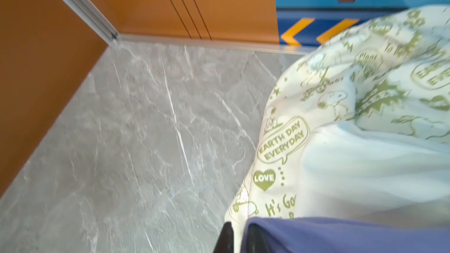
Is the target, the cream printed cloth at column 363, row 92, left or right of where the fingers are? From what I can see, right.
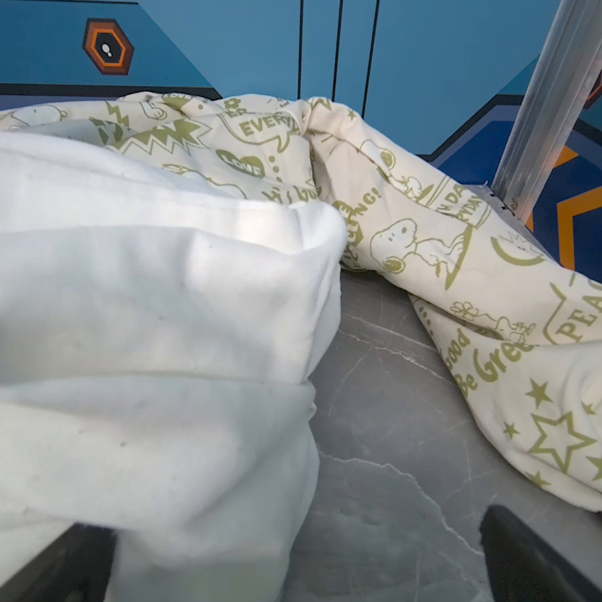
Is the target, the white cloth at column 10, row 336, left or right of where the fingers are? From what I can see, left.
